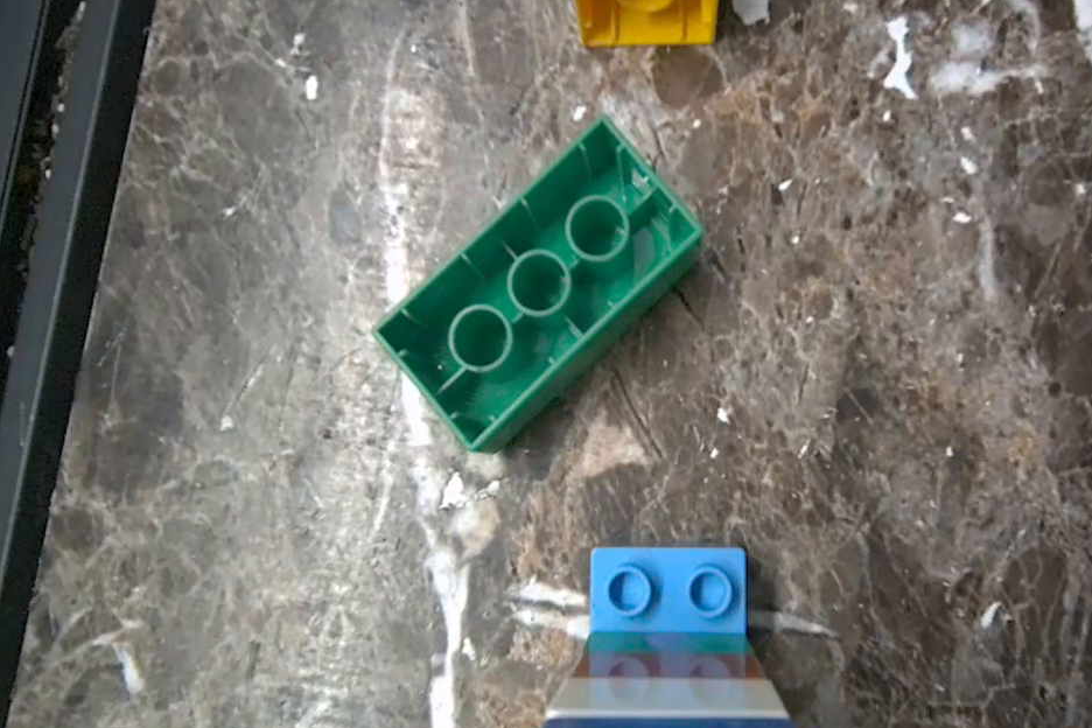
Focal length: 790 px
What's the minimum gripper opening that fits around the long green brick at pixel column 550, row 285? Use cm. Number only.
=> 3.4
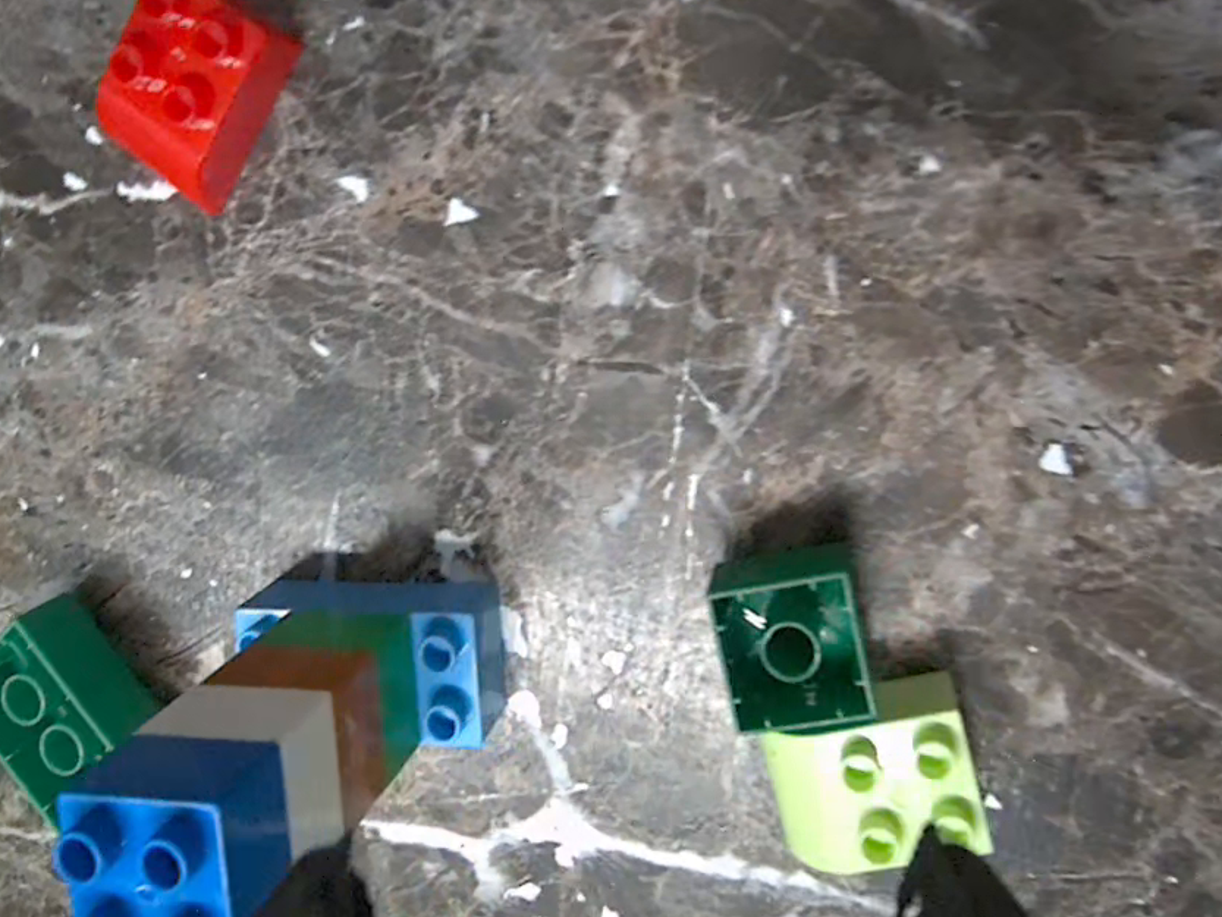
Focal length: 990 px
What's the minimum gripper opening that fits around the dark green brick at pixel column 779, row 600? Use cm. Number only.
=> 3.1
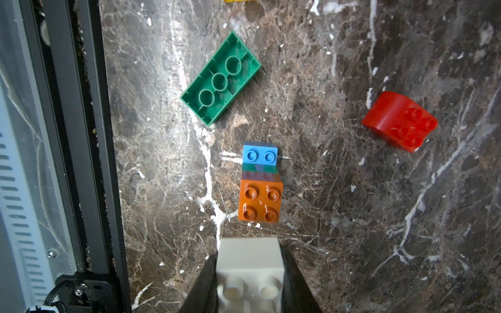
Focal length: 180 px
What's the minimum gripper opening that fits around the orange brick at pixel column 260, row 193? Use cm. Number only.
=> 3.0
